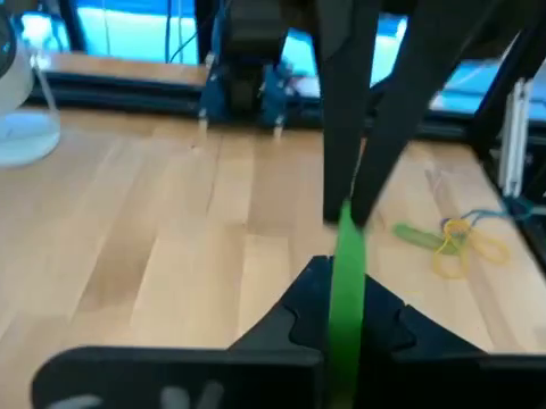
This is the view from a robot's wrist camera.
The spot at <195, 318> lies at roughly 325mm from the camera.
The estimated depth of the spot at <290, 339> from the camera is 60mm.
The spot at <395, 110> lies at roughly 85mm from the camera.
The depth of the spot at <172, 227> is 396mm.
Looking through the camera, the spot at <188, 261> is about 367mm away.
Measured from the camera, the farther of the spot at <363, 202> and the spot at <493, 155> is the spot at <493, 155>.
